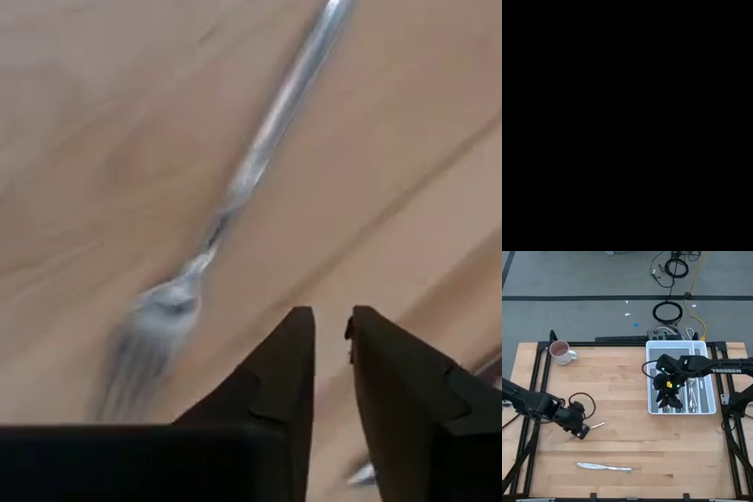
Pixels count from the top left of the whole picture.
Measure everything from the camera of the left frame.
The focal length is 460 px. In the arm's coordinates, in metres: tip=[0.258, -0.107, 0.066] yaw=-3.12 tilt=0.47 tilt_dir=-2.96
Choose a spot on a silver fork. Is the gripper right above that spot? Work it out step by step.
Silver fork: at (214, 235)
Spot straight below the gripper: (234, 255)
Gap right in the picture: about -0.007 m
Gap up in the picture: about 0.008 m
Picture right, in the arm's axes = (cos(yaw), sin(yaw)) = (cos(-3.12), sin(-3.12)) = (-1.000, -0.022)
Picture up, in the arm's axes = (-sin(yaw), cos(yaw)) = (0.022, -1.000)
Move = gap right * picture right + gap up * picture up = -0.007 * (-1.000, -0.022) + 0.008 * (0.022, -1.000) = (0.007, -0.008) m
Target = tip + move = (0.258, -0.107) + (0.007, -0.008) = (0.265, -0.115) m
Distance to move = sqrt(0.007^2 + (-0.008)^2) = 0.011 m
Lined up (within 0.02 m)? 0.011 < 0.02, so yes
